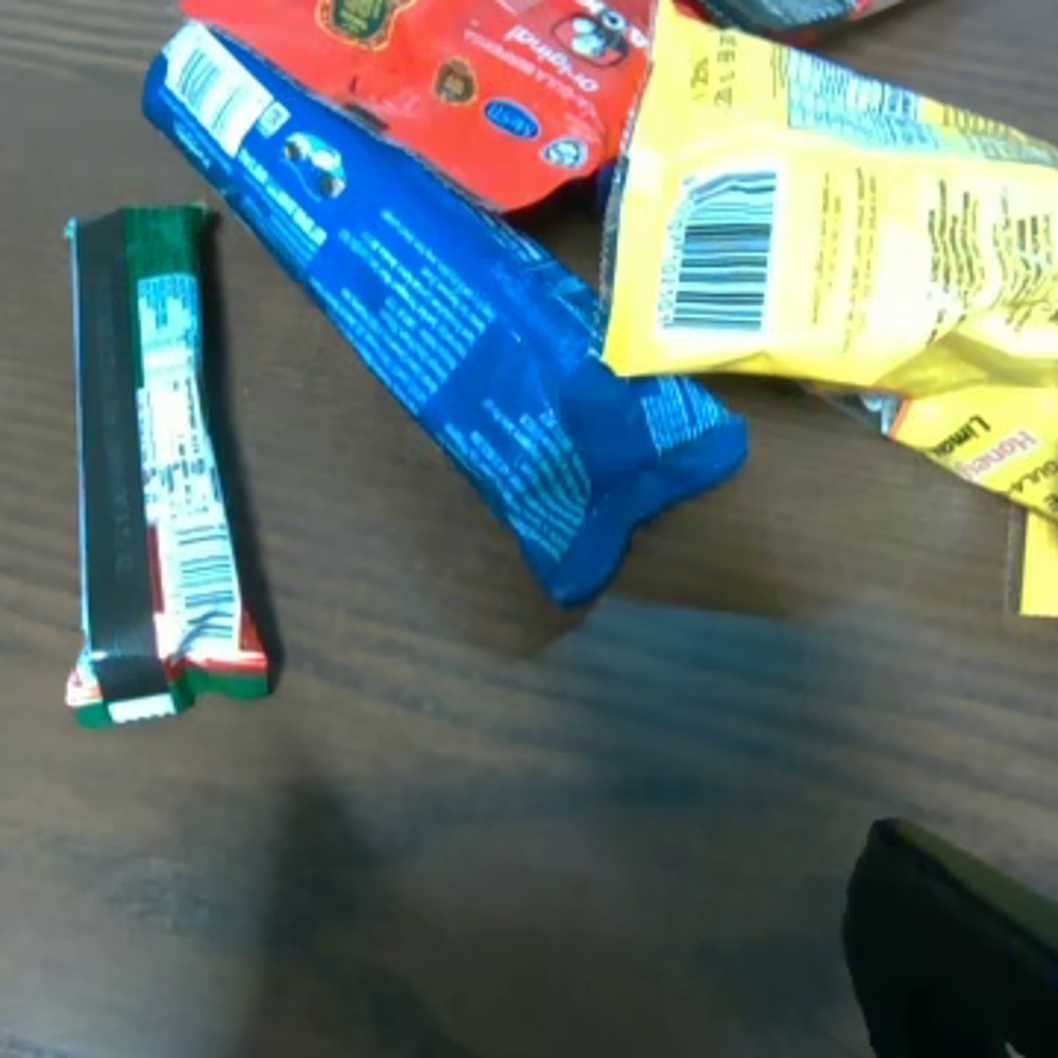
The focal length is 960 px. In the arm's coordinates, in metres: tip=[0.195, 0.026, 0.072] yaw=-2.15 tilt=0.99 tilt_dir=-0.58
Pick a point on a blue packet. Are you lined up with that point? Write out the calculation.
Blue packet: at (583, 445)
Going straight down, the gripper lands at: (396, 967)
Gap right in the picture: about 0.035 m
Gap up in the picture: about 0.090 m
Picture right, in the arm's axes = (cos(yaw), sin(yaw)) = (cos(-2.15), sin(-2.15)) = (-0.547, -0.837)
Picture up, in the arm's axes = (-sin(yaw), cos(yaw)) = (0.837, -0.547)
Move = gap right * picture right + gap up * picture up = 0.035 * (-0.547, -0.837) + 0.090 * (0.837, -0.547) = (0.056, -0.079) m
New position = tip + move = (0.195, 0.026) + (0.056, -0.079) = (0.251, -0.053) m
Distance to move = sqrt(0.056^2 + (-0.079)^2) = 0.097 m
Lined up (within 0.02 m)? 0.097 >= 0.02, so no
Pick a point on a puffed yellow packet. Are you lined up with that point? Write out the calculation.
Puffed yellow packet: at (871, 248)
Going straight down, the gripper lands at: (396, 967)
Gap right in the picture: about 0.088 m
Gap up in the picture: about 0.117 m
Picture right, in the arm's axes = (cos(yaw), sin(yaw)) = (cos(-2.15), sin(-2.15)) = (-0.547, -0.837)
Picture up, in the arm's axes = (-sin(yaw), cos(yaw)) = (0.837, -0.547)
Move = gap right * picture right + gap up * picture up = 0.088 * (-0.547, -0.837) + 0.117 * (0.837, -0.547) = (0.050, -0.138) m
New position = tip + move = (0.195, 0.026) + (0.050, -0.138) = (0.245, -0.112) m
Distance to move = sqrt(0.050^2 + (-0.138)^2) = 0.147 m
Lined up (within 0.02 m)? 0.147 >= 0.02, so no
